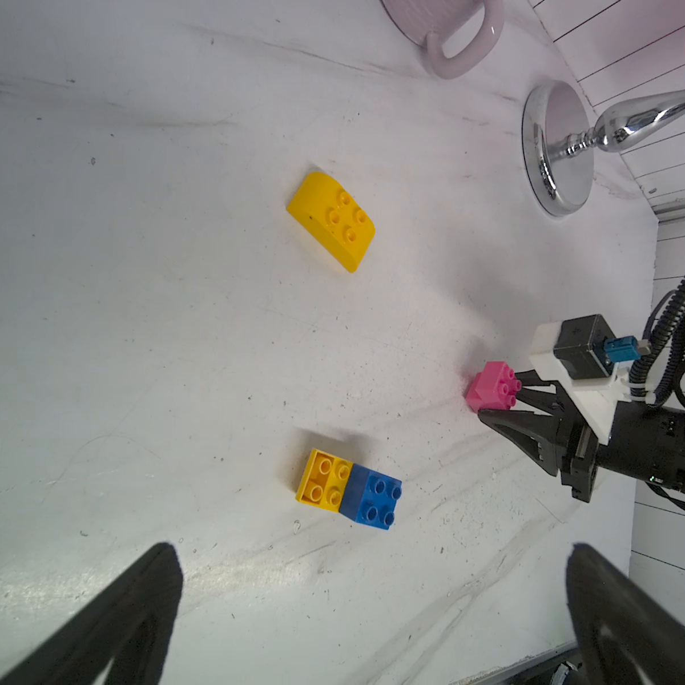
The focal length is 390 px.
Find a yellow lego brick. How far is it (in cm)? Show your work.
Position in the image: (325, 208)
Edge pixels: (301, 185), (366, 250)
Apparent size = √((366 - 301)² + (250 - 185)²) = 92 px
Real size ≈ 6.1 cm
Depth = focal length × real size / apparent size = 390 × 6.1 / 92 = 25.9 cm
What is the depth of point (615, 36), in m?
0.47
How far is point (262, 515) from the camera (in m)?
0.25
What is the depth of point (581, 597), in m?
0.09
